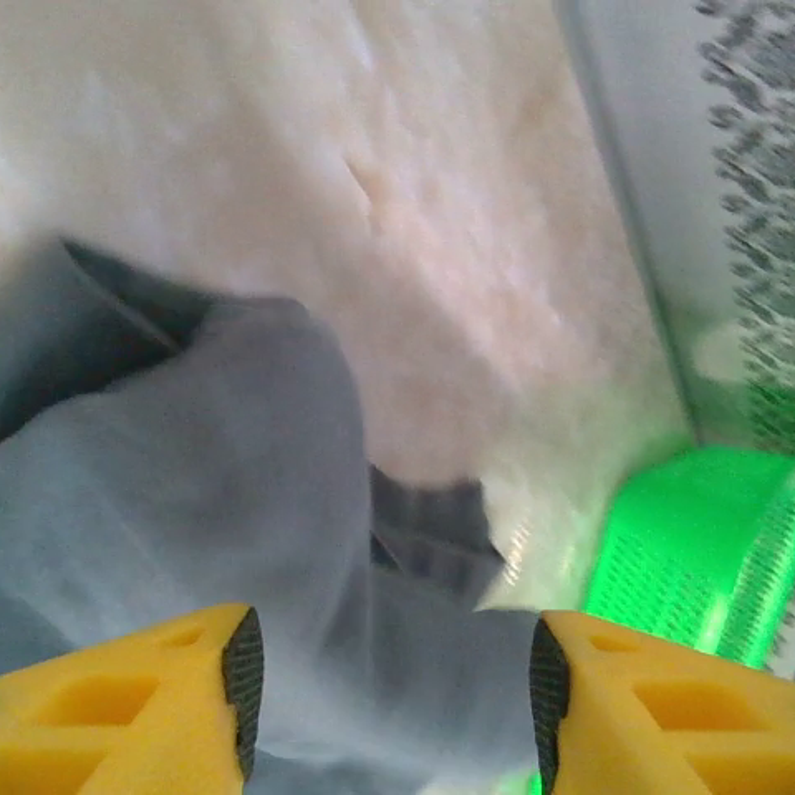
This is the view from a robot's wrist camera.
Q: What is the Euclidean distance from the gripper fingertips to the t-shirt seen at (204, 481) (cm)? Answer in a sentence.
A: The separation between the fingertips and the t-shirt seen at (204, 481) measures 9.1 centimetres.
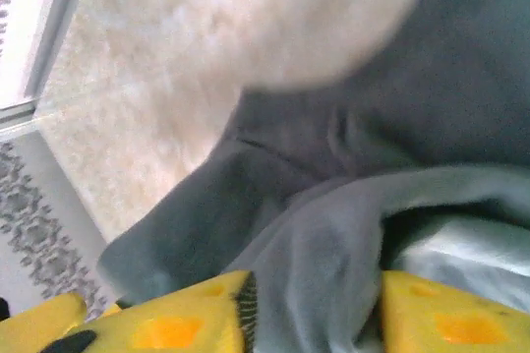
Q: What is the Euclidean distance from the gripper fingertips to the t-shirt seen at (442, 121) (cm)? Answer in a sentence.
A: The separation between the fingertips and the t-shirt seen at (442, 121) measures 11.5 centimetres.
